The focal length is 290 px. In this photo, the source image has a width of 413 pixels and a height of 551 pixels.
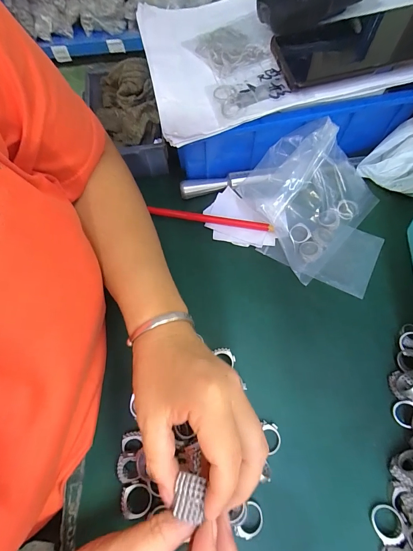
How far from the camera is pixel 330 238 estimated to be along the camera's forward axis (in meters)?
0.326

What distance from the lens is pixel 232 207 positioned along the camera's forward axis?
14.09 inches

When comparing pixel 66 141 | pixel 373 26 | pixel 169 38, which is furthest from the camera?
pixel 169 38

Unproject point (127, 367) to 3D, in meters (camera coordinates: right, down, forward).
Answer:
(-0.077, 0.090, 0.281)

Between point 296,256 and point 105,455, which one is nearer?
point 105,455

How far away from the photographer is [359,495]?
0.244 m

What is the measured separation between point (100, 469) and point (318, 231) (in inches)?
12.57

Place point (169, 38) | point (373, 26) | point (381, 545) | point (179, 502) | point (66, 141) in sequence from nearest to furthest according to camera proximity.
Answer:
point (179, 502) → point (66, 141) → point (381, 545) → point (373, 26) → point (169, 38)

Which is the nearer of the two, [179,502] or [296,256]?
[179,502]

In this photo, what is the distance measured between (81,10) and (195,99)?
2.059 metres

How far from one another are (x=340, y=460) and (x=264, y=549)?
94 millimetres

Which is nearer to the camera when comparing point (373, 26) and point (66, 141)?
point (66, 141)

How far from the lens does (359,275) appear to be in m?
0.314

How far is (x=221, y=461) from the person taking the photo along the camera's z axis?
6.46 inches

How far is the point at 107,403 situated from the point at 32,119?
0.241 metres

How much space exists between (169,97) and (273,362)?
298 millimetres

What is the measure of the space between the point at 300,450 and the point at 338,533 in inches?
2.48

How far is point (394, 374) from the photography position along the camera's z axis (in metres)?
0.272

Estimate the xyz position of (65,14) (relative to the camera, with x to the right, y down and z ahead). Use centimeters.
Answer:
(-83.5, -154.5, 171.4)

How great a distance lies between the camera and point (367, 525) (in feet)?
0.773

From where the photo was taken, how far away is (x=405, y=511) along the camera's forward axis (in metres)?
0.229

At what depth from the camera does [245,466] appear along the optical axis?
0.566 ft

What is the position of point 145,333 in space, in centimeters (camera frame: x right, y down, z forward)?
(-4.4, 4.2, 20.9)
